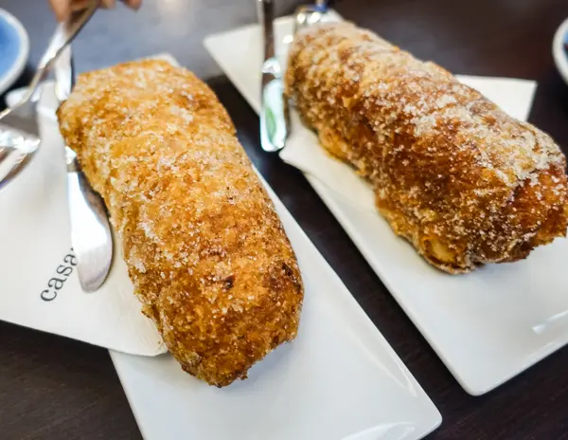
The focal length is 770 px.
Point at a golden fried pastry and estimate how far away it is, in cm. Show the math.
Position in the image: (186, 214)
Opposite edges: (115, 66), (257, 359)
Apparent span = √((257 - 115)² + (359 - 66)²) = 326 px
Real span ≈ 14.0 cm
Depth = focal length · real span / apparent span = 770 · 14.0 / 326 = 33.1 cm
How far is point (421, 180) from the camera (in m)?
0.36
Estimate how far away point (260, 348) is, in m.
0.31
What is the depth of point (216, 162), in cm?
34.6
